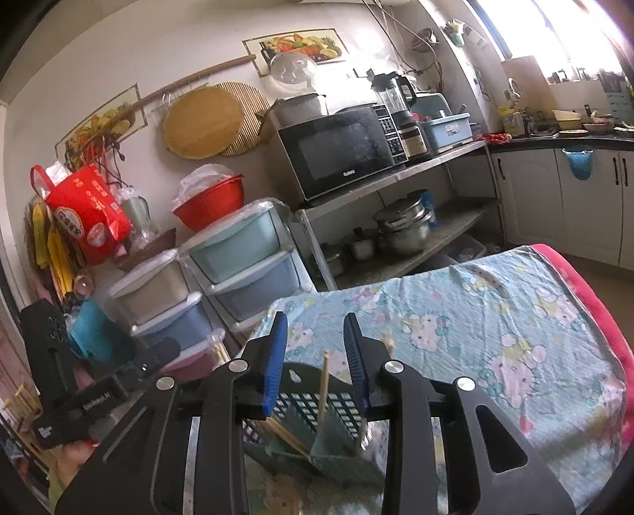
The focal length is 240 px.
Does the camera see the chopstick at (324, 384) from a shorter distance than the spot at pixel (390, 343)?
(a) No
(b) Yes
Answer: (b)
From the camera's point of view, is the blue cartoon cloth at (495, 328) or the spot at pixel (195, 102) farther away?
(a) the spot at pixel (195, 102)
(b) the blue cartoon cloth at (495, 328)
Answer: (a)
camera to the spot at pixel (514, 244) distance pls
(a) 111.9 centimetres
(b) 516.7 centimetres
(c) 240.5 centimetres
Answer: (a)
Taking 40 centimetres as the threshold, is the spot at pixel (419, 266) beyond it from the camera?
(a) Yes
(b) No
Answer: (a)
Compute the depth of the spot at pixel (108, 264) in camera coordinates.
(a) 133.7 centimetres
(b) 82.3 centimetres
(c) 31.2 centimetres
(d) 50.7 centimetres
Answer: (b)
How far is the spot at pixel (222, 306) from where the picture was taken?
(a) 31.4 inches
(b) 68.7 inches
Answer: (a)
